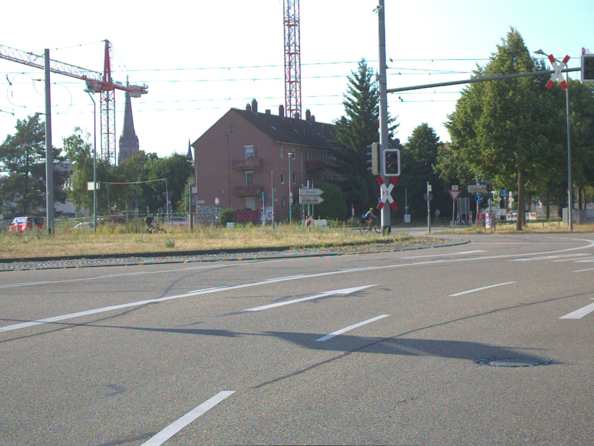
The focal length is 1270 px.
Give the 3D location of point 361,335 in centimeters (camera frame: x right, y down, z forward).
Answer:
(73, 127, 1450)

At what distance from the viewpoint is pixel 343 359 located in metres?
12.5

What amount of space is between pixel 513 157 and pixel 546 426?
71950mm

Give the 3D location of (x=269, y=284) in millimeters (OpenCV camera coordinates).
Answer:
(-487, 1079, 22506)

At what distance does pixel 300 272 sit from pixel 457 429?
675 inches

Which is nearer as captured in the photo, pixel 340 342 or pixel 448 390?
pixel 448 390

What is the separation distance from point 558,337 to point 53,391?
612 centimetres

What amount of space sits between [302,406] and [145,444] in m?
1.80

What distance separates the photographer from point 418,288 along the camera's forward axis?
2115 cm

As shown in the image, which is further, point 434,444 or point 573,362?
point 573,362

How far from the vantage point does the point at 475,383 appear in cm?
1063

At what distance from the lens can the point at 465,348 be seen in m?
13.2

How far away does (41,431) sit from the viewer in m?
8.52

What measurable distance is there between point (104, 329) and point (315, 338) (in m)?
2.79

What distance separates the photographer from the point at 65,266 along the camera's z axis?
1103 inches

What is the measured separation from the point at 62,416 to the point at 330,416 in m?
1.91

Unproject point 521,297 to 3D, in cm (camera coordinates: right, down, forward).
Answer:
(342, 112, 1937)

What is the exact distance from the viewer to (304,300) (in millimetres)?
19236

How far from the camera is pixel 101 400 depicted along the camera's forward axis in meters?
9.98

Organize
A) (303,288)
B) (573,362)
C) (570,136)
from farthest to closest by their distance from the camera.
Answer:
(570,136), (303,288), (573,362)

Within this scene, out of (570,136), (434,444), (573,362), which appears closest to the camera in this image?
(434,444)

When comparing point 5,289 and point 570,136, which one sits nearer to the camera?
point 5,289

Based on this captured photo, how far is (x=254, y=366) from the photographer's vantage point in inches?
474
